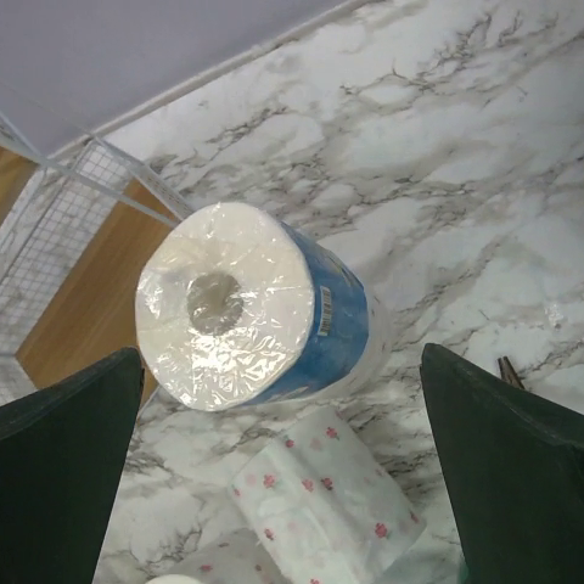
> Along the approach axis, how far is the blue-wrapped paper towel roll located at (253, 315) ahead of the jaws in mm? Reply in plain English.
The blue-wrapped paper towel roll located at (253, 315) is 66 millimeters ahead.
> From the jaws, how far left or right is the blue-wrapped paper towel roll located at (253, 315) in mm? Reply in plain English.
For the blue-wrapped paper towel roll located at (253, 315): 16 millimeters to the left.
